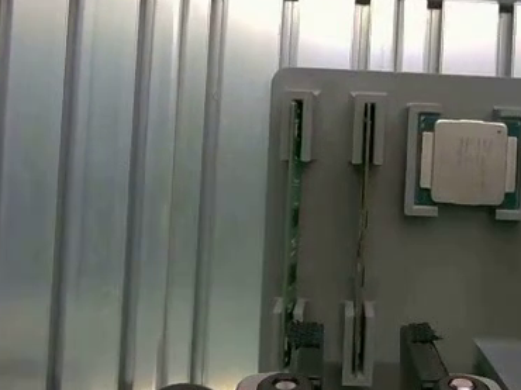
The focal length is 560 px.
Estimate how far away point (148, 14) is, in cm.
30.8
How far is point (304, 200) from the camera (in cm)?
29.6
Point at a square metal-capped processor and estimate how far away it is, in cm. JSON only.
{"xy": [469, 147], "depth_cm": 28.4}
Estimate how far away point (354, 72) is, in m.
0.300
